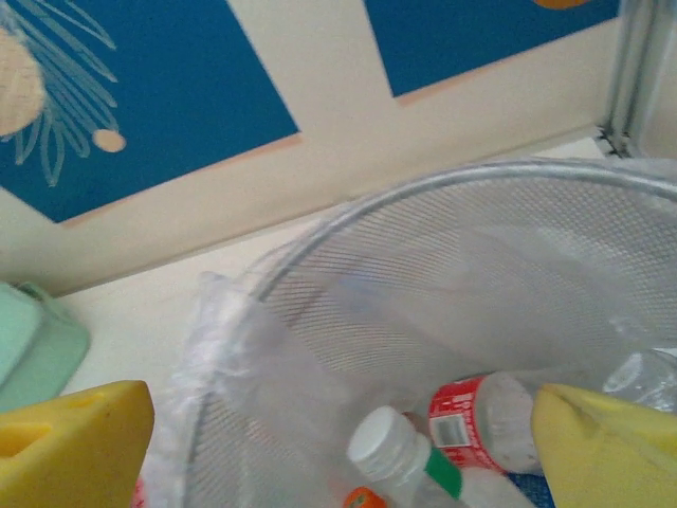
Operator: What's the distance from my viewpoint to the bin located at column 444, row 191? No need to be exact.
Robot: ~22 cm
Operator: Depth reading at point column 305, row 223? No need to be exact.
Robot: ~64 cm
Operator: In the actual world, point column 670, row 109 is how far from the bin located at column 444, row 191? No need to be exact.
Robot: ~42 cm
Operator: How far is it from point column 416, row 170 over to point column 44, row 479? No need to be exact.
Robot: ~59 cm
